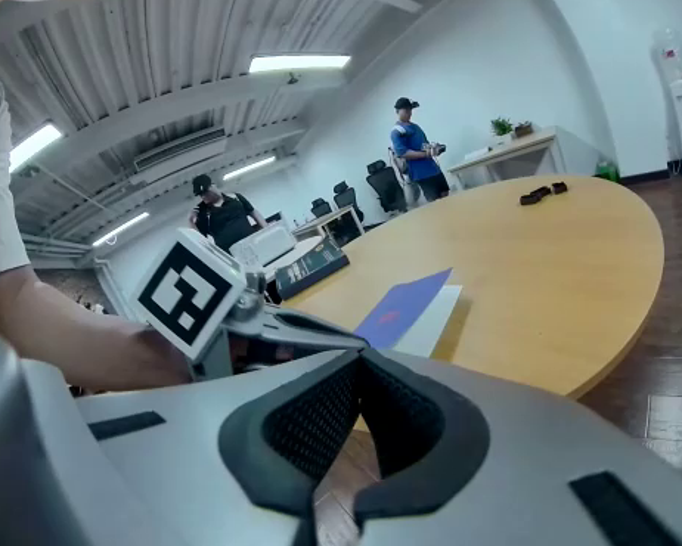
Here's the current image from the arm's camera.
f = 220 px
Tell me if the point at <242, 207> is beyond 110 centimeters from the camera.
Yes
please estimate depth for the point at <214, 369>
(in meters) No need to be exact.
Approximately 0.14 meters.
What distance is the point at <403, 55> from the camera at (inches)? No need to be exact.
81 inches or so.
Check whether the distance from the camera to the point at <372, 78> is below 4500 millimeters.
Yes
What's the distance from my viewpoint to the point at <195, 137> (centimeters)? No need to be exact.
That's 261 centimeters.
